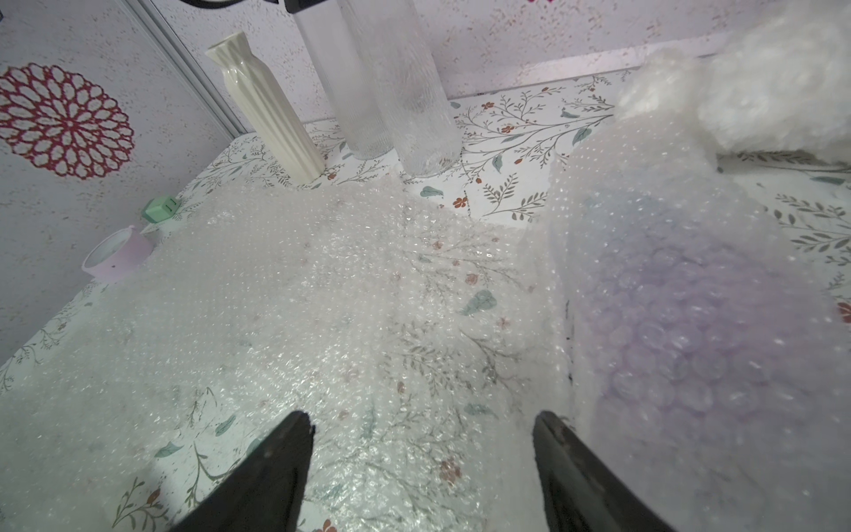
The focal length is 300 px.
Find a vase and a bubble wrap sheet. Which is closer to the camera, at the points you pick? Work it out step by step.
Vase: at (255, 91), depth ~ 37.7 cm
Bubble wrap sheet: at (344, 303), depth ~ 30.1 cm
Compare the depths: 30.1 < 37.7
Closer to the camera: bubble wrap sheet
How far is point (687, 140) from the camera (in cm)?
20.3
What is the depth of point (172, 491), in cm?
23.8
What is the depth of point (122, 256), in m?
0.457
